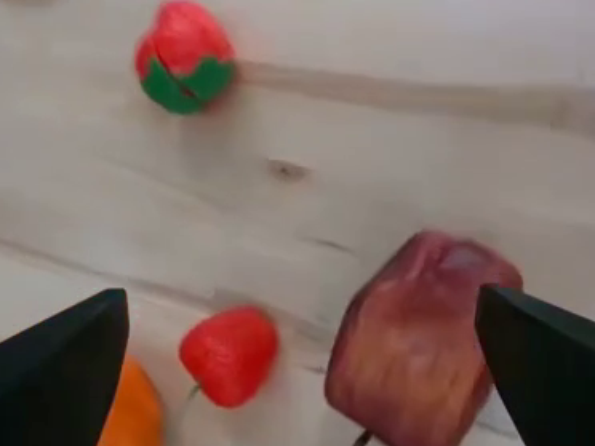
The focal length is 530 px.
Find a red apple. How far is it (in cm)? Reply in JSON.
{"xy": [408, 382], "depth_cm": 16.3}
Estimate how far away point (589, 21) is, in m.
0.199
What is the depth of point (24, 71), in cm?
30.3
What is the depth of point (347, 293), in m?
0.229
